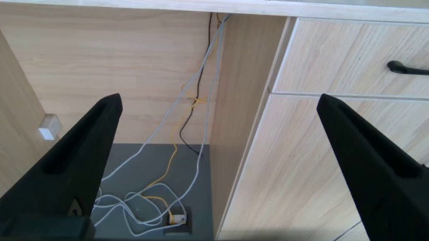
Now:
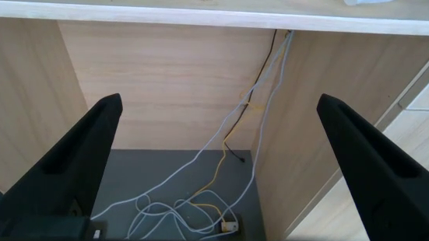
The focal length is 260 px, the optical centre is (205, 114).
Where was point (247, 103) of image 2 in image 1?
[195, 96]
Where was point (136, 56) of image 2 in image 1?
[77, 47]
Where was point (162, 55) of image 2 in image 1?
[102, 46]
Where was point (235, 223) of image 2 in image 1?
[183, 216]
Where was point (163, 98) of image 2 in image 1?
[112, 90]
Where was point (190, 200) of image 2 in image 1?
[141, 193]
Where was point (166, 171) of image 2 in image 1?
[121, 164]
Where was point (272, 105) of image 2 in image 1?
[218, 97]
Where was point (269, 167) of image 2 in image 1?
[215, 160]
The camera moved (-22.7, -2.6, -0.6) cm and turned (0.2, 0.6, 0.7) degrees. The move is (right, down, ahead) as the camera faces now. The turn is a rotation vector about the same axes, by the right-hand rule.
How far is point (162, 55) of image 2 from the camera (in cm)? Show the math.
In image 1: (102, 46)
Lens distortion: small
Without the rotation = (102, 46) rotated by (-0.2, -0.6, -0.7) degrees = (98, 48)
Disparity in x = 98 - 162 = -64 px
Pixels from centre = 98 - 205 = -107 px
Depth = (focal length × move right - pixels from centre × move ahead) / disparity = (260 × (-22.7) - (-107) × (-0.6)) / (-64) = (-5902 - 64.2) / (-64) = -5966.2 / (-64) = 93.2 cm
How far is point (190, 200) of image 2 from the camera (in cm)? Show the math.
In image 1: (141, 193)
Lens distortion: small
Without the rotation = (141, 193) rotated by (-0.2, -0.6, -0.7) degrees = (139, 195)
Disparity in x = 139 - 190 = -51 px
Pixels from centre = 139 - 205 = -66 px
Depth = (focal length × move right - pixels from centre × move ahead) / disparity = (260 × (-22.7) - (-66) × (-0.6)) / (-51) = (-5902 - 39.6) / (-51) = -5941.6 / (-51) = 116.5 cm
